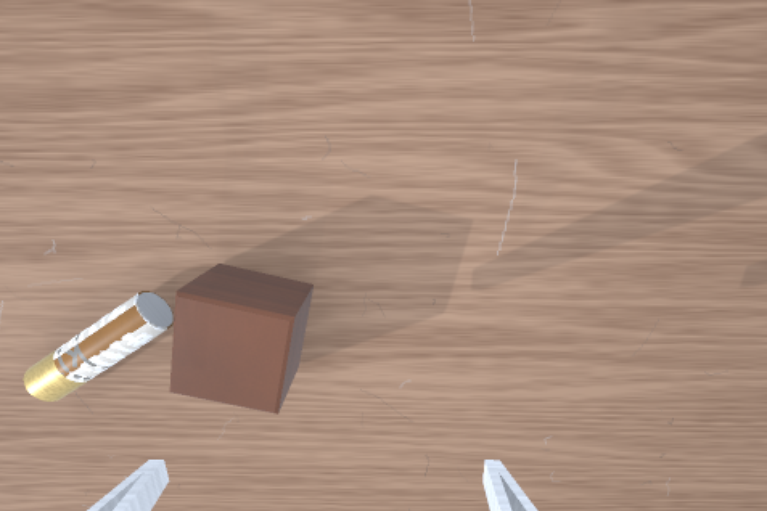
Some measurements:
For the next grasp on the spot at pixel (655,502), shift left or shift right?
That's right.

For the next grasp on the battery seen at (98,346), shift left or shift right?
That's left.

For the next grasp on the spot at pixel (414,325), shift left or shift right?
That's right.

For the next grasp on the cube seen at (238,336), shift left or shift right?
That's left.

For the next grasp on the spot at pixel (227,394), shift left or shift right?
That's left.

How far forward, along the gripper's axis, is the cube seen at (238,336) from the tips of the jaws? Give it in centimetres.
2.5 centimetres.

